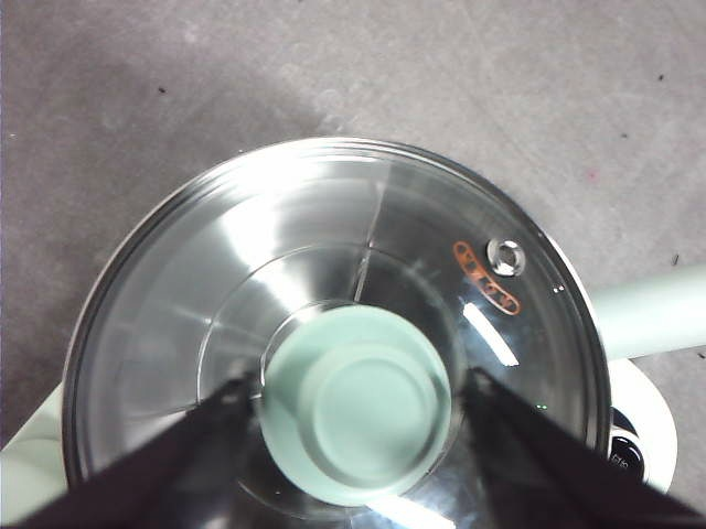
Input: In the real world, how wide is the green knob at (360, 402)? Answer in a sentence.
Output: To fit around the green knob at (360, 402), the fingers should spread 4.7 centimeters.
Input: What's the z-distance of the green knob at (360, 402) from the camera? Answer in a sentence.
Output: The green knob at (360, 402) sits 10.5 centimeters from the camera.
